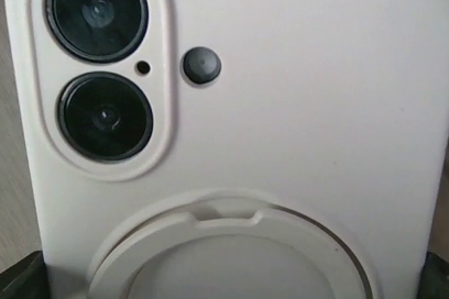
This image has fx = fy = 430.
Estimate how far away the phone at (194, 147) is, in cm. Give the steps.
Actual span ~ 7.4 cm
Edges: (26, 147), (445, 147)
Span in the image = 445 - 26 = 419 px
Distance from the camera = focal length * actual span / span in the image = 430 * 7.4 / 419 = 7.6 cm
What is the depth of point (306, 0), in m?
0.068
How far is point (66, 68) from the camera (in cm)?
7.2
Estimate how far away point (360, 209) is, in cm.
7.8
